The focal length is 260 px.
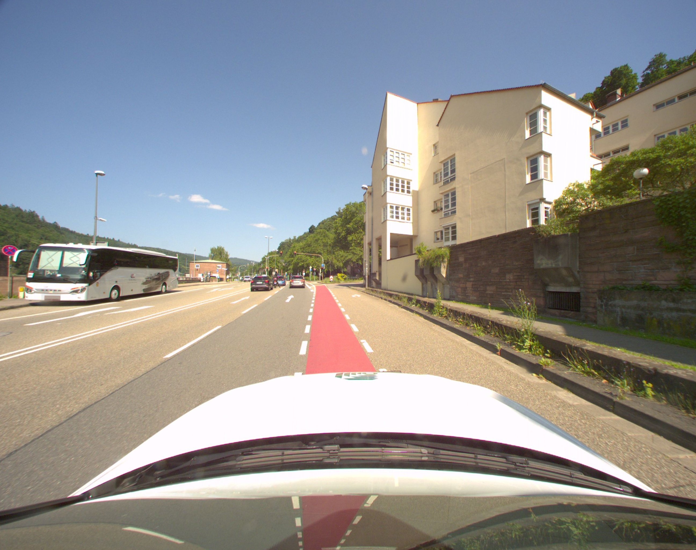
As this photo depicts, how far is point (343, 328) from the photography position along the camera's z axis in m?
7.64

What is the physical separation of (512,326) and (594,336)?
2007mm

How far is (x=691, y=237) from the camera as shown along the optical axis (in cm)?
553

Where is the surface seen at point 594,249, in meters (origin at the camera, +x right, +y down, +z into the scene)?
(6.89, -0.69, 7.44)

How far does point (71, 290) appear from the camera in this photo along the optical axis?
13895 millimetres

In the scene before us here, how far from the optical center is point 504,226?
16770mm

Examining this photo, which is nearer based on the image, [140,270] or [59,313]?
[59,313]

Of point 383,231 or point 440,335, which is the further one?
point 383,231

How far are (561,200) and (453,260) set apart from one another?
708cm

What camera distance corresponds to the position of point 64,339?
263 inches

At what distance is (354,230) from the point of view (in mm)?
62209

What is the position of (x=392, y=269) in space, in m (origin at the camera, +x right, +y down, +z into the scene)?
(3.49, -0.34, 23.12)

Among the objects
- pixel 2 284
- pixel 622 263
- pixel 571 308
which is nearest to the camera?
pixel 622 263

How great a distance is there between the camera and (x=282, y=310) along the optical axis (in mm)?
11575

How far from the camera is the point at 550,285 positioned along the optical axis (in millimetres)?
8864

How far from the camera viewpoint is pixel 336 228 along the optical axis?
65.8 metres

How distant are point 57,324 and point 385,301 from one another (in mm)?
13761

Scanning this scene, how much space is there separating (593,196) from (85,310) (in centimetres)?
2707

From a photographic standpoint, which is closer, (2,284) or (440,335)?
(440,335)

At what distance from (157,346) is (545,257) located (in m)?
11.2

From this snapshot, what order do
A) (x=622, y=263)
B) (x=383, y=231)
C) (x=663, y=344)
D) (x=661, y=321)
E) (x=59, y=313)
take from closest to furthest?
(x=663, y=344), (x=661, y=321), (x=622, y=263), (x=59, y=313), (x=383, y=231)

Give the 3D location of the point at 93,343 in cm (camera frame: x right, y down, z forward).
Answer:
(-634, 169, 637)

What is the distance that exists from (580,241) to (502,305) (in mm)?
3734
